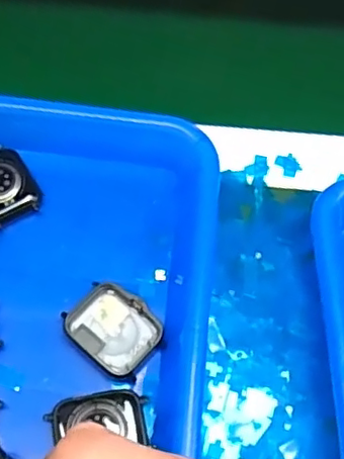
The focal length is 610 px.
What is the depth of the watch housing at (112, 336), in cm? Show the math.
Edge pixels: (80, 300), (145, 359)
True size ≈ 4.5 cm
Apparent size = sqrt((145 - 80)^2 + (359 - 300)^2) = 88 px
Distance from the camera = focal length * true size / apparent size = 610 * 4.5 / 88 = 31.2 cm
